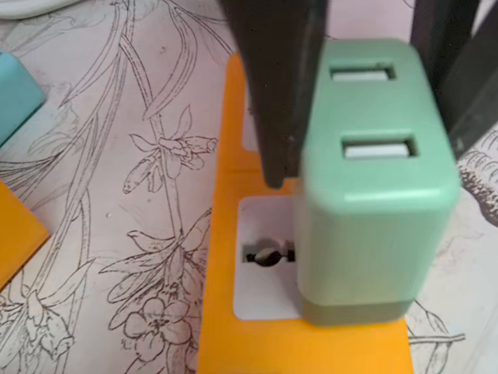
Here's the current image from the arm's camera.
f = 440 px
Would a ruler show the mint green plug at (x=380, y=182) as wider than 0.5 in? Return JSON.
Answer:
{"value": true}
